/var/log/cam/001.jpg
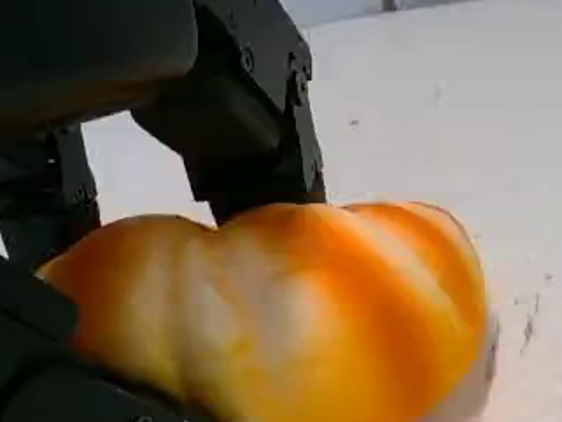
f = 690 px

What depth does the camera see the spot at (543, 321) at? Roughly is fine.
6 inches.

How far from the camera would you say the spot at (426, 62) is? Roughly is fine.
13 inches.

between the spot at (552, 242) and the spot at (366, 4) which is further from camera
The spot at (366, 4).

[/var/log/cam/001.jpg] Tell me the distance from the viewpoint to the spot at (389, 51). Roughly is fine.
14 inches.

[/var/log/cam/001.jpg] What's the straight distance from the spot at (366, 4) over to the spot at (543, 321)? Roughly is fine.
13 inches.

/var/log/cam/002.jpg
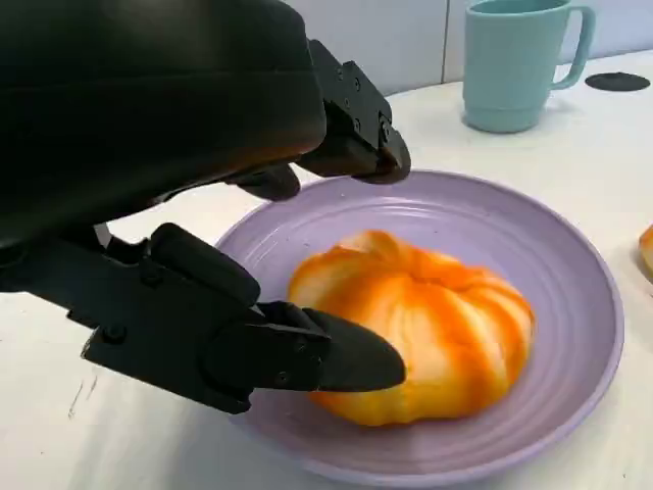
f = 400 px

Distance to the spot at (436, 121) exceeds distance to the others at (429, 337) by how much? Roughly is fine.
9 inches.

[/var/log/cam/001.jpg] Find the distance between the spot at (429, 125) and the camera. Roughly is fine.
10 inches.

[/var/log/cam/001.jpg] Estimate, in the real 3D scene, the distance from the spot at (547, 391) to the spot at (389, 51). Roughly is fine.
10 inches.

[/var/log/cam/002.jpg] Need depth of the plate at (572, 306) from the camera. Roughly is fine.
7 inches.

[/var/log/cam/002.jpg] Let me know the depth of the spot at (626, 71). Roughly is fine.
16 inches.

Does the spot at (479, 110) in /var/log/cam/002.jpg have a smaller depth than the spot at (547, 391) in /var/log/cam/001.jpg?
Nope.

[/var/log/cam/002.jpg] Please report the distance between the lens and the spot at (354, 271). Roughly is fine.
7 inches.

